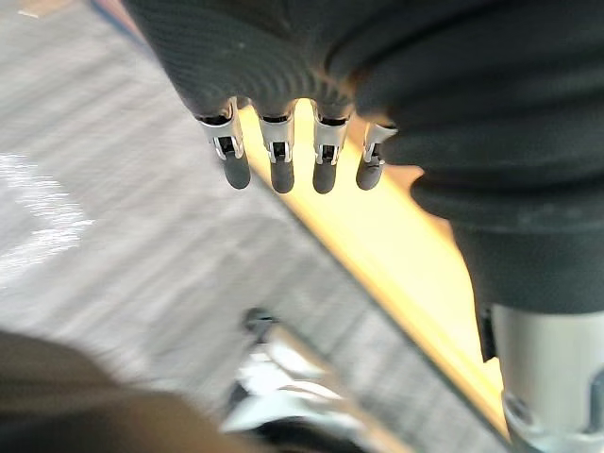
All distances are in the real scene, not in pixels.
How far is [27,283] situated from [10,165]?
26.6 centimetres

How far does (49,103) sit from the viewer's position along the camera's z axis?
65.9cm

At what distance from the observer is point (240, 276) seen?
2.027ft

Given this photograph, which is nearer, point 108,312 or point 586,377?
point 586,377

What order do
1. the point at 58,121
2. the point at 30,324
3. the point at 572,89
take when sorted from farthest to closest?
the point at 58,121
the point at 30,324
the point at 572,89

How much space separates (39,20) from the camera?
0.723m

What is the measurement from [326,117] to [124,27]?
3.124 ft

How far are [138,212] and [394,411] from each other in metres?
0.690

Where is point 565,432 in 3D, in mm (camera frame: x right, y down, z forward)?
(81, 63, 88)

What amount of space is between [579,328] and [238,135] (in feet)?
0.451

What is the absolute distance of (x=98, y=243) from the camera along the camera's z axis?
0.587m

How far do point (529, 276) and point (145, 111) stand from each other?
0.833 m

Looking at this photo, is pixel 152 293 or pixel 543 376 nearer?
pixel 543 376

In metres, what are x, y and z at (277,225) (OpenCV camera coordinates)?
(-0.074, -0.022, 0.668)

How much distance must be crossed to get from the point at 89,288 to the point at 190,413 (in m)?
0.581

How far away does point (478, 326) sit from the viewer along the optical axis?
0.089m

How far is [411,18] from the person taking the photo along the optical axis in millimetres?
44

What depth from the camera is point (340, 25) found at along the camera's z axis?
0.050 meters

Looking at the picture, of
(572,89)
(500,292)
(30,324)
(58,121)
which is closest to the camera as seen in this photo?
(572,89)

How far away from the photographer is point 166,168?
66.1 centimetres

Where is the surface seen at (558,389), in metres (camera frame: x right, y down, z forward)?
(0.069, 0.043, 0.078)

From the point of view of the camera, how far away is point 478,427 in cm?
61.8

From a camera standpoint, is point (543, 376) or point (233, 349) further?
point (233, 349)
